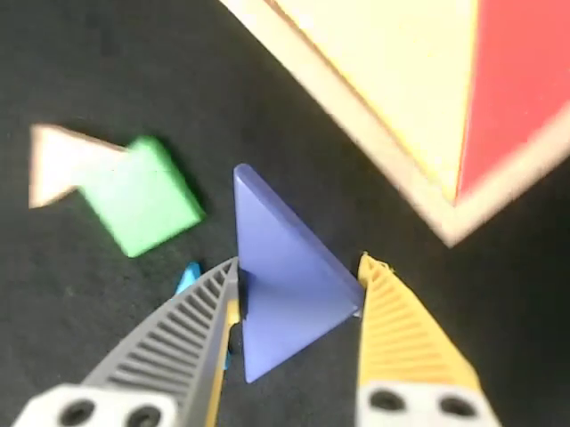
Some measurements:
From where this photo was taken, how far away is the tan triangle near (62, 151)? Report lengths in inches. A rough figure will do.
Estimated at 6 inches.

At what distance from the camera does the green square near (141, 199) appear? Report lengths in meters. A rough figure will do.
0.16 meters or so.

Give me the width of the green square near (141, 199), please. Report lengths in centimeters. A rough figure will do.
The green square near (141, 199): about 4 centimeters.

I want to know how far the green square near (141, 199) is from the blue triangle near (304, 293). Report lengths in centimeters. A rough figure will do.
That's roughly 8 centimeters.

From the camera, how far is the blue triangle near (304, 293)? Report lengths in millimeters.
114 millimeters from the camera.

